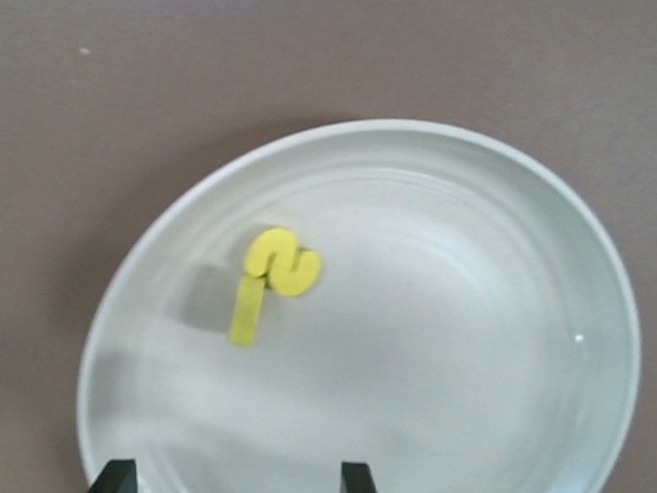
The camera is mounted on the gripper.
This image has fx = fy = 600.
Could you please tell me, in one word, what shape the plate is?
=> Round
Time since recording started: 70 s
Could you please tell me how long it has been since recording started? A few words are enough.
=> 70 seconds
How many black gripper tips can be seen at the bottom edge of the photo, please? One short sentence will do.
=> There are two black gripper tips.
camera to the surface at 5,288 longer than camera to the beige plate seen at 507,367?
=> No
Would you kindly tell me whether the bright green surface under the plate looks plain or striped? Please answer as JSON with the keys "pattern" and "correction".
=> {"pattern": "plain", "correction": "The surface is brownish, not bright green."}
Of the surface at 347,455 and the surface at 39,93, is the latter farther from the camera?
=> No
